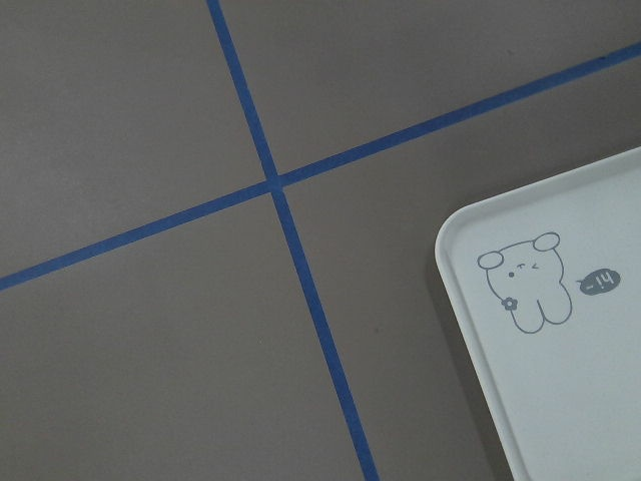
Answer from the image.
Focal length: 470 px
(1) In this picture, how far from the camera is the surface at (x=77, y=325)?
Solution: ~14.6 inches.
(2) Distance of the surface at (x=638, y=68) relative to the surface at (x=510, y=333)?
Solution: ~8.6 inches.
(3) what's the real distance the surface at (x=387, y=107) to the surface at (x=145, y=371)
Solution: ~10.9 inches.
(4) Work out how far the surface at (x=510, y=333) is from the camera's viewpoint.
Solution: ~13.0 inches.
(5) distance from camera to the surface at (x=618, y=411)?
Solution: ~12.4 inches.
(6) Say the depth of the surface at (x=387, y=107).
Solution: ~14.3 inches.
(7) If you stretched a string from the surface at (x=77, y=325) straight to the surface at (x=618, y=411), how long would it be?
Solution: ~15.9 inches.
